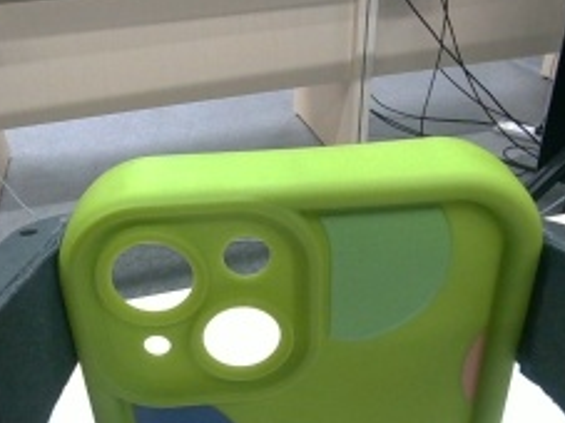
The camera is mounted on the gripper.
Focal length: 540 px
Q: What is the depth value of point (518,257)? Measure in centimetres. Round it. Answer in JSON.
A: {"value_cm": 9}
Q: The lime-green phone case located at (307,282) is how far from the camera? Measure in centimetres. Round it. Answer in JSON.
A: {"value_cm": 9}
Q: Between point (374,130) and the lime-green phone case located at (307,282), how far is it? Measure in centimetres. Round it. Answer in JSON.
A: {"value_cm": 196}
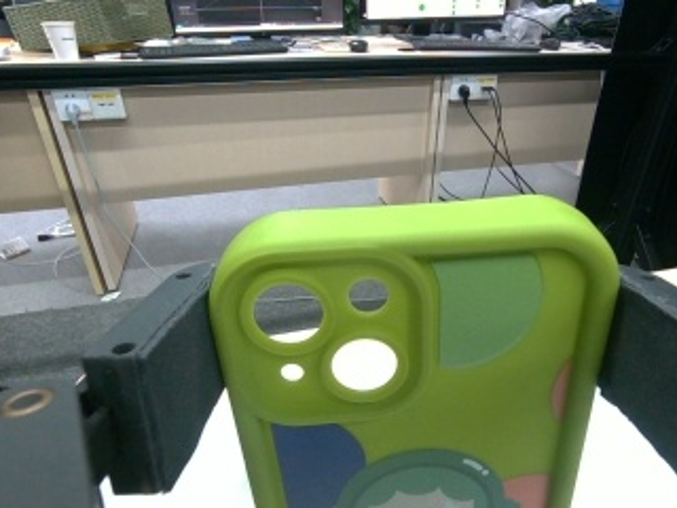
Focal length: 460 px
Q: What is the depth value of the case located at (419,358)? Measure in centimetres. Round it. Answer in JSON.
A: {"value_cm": 9}
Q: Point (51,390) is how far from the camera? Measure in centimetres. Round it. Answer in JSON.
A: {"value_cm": 7}
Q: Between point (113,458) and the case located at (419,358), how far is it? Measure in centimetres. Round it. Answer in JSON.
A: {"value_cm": 5}
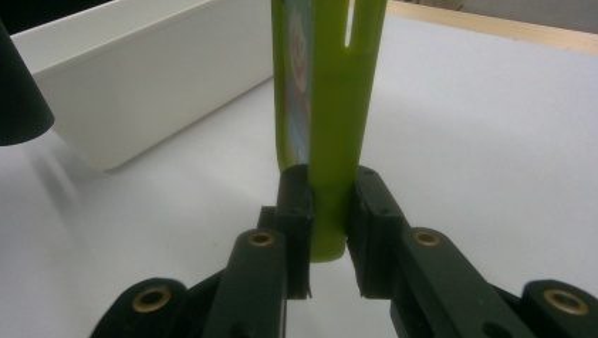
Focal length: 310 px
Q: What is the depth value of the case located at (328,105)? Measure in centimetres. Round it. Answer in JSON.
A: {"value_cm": 7}
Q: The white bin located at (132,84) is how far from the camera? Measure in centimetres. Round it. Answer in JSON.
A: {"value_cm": 23}
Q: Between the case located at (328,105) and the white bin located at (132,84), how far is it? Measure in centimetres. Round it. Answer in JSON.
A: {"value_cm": 21}
